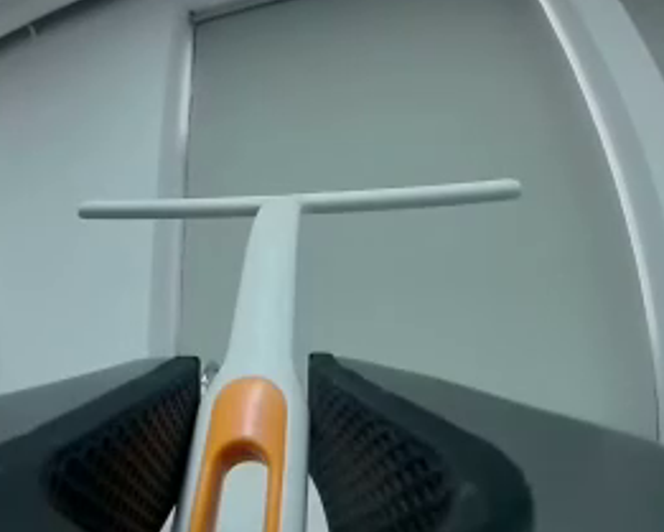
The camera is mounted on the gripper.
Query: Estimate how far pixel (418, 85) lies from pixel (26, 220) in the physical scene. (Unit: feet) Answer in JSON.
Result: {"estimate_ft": 5.4}
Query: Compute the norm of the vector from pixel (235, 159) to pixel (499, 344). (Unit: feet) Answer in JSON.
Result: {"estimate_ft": 3.5}
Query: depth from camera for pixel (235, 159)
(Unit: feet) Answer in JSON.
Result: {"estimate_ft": 4.4}
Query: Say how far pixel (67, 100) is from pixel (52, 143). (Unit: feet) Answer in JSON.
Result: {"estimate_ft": 0.7}
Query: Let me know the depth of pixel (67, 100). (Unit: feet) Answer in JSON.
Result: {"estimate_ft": 4.3}
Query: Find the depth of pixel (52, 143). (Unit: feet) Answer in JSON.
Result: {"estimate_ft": 4.2}
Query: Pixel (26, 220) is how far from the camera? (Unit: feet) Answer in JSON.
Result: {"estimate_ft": 4.1}
